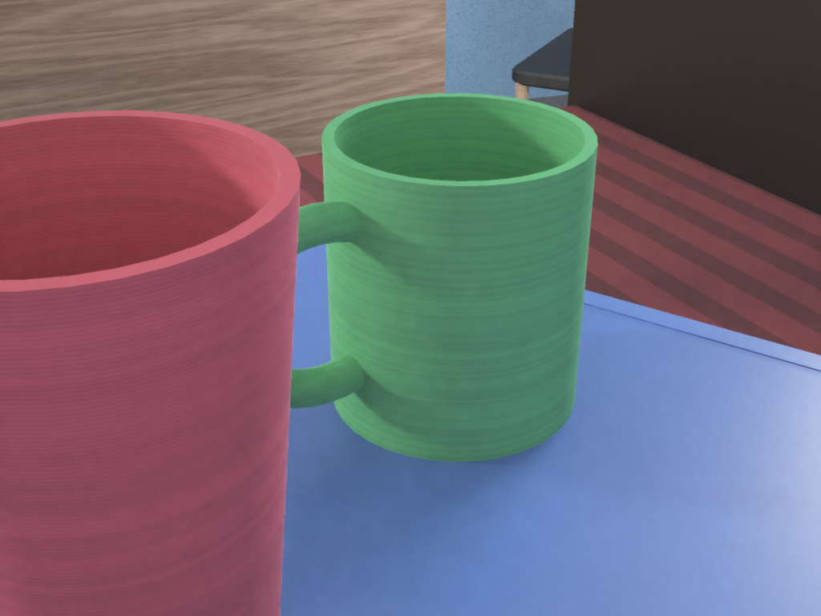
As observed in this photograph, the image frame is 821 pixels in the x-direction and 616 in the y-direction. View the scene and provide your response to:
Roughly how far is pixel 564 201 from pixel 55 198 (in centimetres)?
11.8

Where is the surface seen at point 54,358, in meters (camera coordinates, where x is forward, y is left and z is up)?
(0.130, 0.044, -0.006)

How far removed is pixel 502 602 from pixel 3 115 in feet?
3.200

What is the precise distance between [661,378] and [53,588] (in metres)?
0.202

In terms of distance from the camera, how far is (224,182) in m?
0.179

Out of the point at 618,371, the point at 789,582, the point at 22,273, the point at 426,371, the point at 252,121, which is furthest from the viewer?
the point at 252,121

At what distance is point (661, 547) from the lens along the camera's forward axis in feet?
0.807

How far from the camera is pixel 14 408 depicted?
134 millimetres

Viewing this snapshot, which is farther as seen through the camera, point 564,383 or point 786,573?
point 564,383

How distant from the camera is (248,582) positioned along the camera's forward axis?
0.562 feet

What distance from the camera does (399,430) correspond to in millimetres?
274

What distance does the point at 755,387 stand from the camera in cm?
30.6

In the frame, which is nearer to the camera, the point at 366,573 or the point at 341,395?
the point at 366,573

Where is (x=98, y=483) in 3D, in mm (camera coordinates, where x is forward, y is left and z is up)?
(143, 42, -24)

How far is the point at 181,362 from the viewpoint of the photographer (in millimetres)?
139

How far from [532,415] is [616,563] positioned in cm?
4.8

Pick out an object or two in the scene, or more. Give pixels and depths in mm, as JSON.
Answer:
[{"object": "mug", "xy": [452, 272], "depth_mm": 248}]

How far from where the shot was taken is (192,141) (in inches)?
7.08
